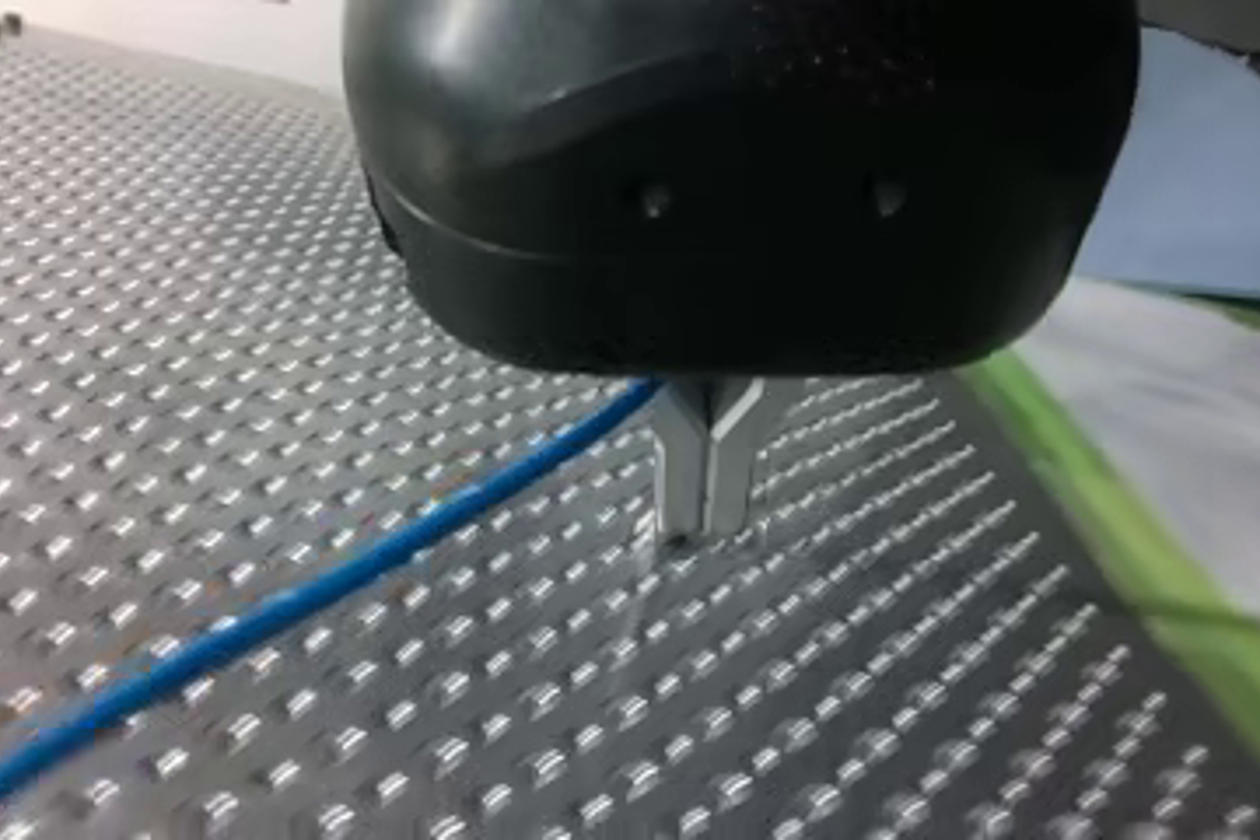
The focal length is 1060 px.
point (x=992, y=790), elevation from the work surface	0.0 cm
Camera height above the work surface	15.8 cm
